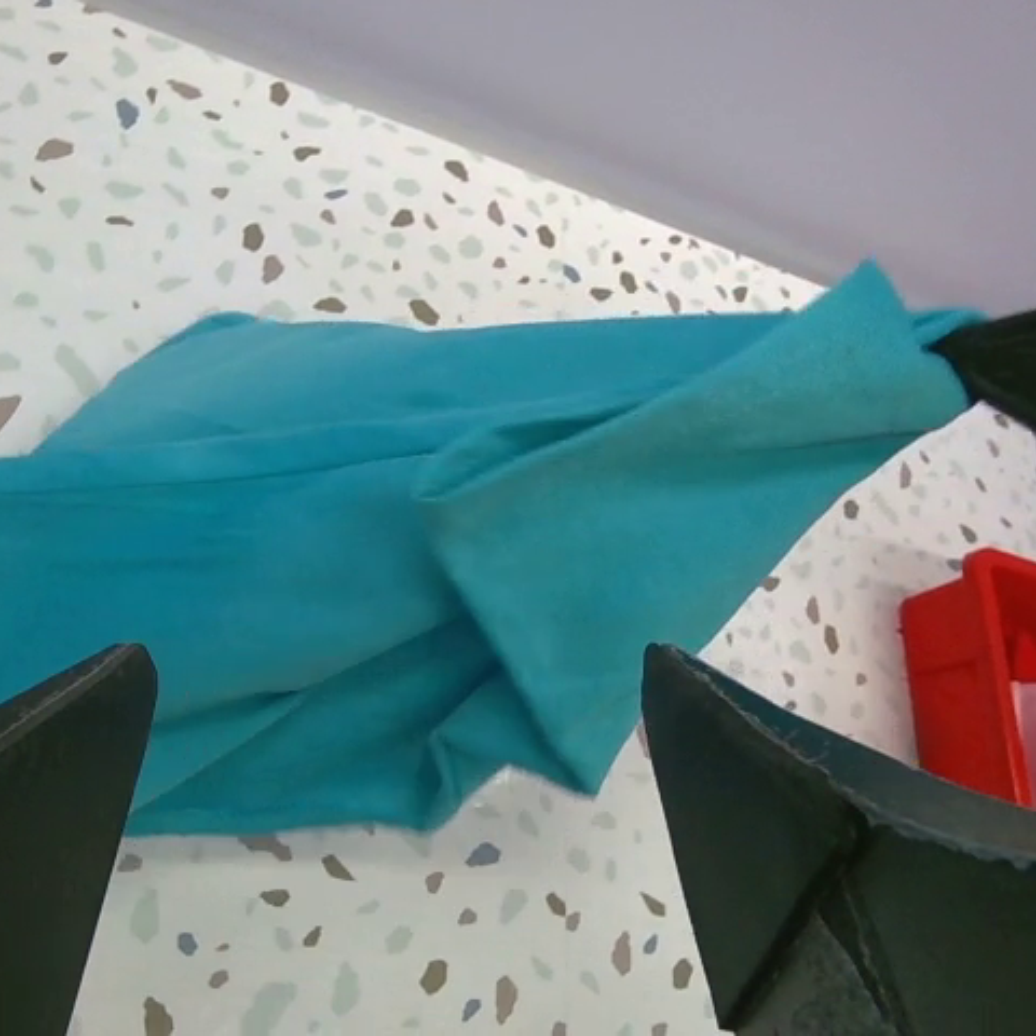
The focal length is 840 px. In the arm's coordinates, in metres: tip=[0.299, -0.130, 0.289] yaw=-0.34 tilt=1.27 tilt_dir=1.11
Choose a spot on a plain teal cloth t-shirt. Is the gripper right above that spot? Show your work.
Plain teal cloth t-shirt: at (497, 469)
Going straight down, the gripper lands at: (191, 792)
Error right in the image: about 0.042 m
Error up in the image: about 0.065 m
Image right, in the arm's axes = (cos(yaw), sin(yaw)) = (cos(-0.34), sin(-0.34)) = (0.943, -0.333)
Image up, in the arm's axes = (-sin(yaw), cos(yaw)) = (0.333, 0.943)
Move = error right * image right + error up * image up = 0.042 * (0.943, -0.333) + 0.065 * (0.333, 0.943) = (0.061, 0.047) m
New position = tip + move = (0.299, -0.130) + (0.061, 0.047) = (0.360, -0.083) m
Length of the move = sqrt(0.061^2 + 0.047^2) = 0.077 m
Lined up (within 0.02 m)? 0.077 >= 0.02, so no
